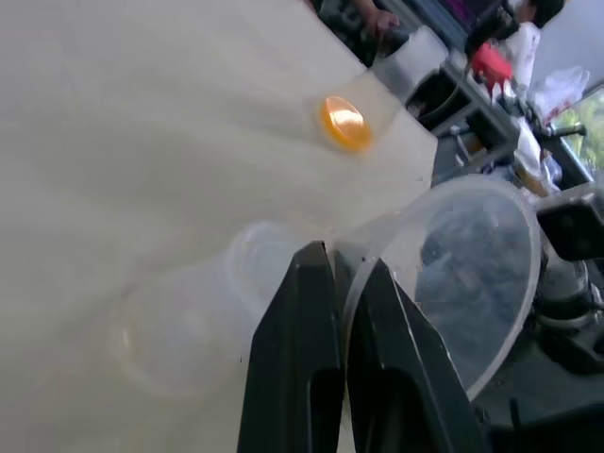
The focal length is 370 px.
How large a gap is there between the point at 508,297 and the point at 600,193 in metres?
0.163

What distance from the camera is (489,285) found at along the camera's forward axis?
5.03 inches

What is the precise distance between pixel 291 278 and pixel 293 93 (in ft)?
1.370

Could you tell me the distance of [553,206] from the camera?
0.766 feet

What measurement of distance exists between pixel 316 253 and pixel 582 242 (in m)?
0.232

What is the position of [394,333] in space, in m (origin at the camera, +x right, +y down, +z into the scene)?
(0.016, 0.018, 0.063)

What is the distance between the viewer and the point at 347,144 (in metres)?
0.463

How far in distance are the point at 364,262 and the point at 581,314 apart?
16.33 inches

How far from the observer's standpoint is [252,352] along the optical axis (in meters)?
0.063

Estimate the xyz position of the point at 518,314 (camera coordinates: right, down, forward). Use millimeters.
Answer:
(72, 29, 121)

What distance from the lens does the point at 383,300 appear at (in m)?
0.068

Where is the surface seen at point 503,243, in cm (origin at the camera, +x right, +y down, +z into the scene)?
(6.6, 0.5, 12.1)

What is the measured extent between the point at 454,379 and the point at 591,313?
41.6 cm

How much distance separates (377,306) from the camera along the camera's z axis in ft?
0.219

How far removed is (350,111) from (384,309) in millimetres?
467

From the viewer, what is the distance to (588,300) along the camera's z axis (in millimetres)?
358

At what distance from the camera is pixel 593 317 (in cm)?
37.7

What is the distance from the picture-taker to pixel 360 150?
0.476 metres
